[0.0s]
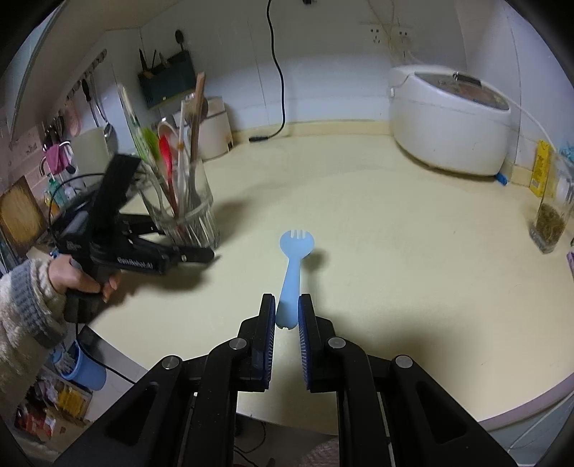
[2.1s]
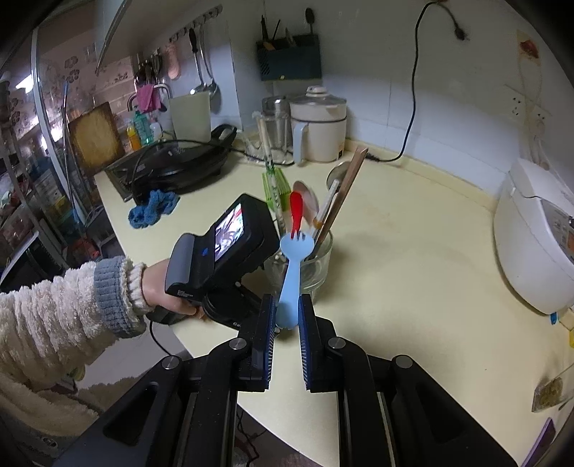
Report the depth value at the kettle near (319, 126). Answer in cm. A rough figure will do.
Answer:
roughly 54 centimeters
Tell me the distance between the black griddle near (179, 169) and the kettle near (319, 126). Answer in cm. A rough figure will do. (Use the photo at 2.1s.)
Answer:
roughly 39 centimeters
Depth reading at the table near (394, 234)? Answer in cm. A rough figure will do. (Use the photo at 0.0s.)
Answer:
roughly 24 centimeters
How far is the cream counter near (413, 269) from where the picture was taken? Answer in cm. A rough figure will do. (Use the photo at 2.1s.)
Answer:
roughly 33 centimeters
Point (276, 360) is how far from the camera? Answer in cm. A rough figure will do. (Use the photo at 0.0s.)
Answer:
roughly 15 centimeters
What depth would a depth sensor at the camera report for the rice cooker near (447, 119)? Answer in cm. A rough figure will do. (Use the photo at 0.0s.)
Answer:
roughly 24 centimeters
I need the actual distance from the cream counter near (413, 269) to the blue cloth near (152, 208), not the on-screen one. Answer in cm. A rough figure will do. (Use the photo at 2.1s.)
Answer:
roughly 57 centimeters
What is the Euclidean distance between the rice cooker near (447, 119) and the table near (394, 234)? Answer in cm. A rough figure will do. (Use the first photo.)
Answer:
roughly 24 centimeters
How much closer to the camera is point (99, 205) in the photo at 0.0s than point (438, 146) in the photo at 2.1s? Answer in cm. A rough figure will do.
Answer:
33 centimeters
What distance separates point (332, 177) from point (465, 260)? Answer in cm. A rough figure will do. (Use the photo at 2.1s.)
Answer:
roughly 35 centimeters
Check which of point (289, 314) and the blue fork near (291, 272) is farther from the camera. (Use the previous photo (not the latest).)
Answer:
the blue fork near (291, 272)
